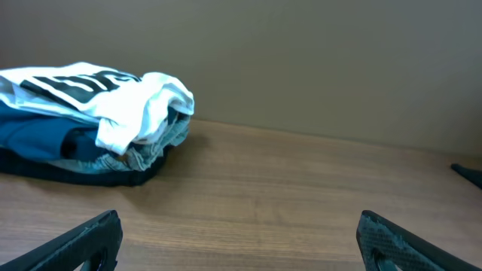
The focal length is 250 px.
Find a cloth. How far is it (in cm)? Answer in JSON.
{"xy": [44, 138], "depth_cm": 29.7}
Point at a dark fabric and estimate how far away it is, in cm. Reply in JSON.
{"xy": [16, 165], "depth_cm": 33.8}
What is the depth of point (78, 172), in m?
0.34
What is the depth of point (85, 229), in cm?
7.5
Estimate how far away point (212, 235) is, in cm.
31.5
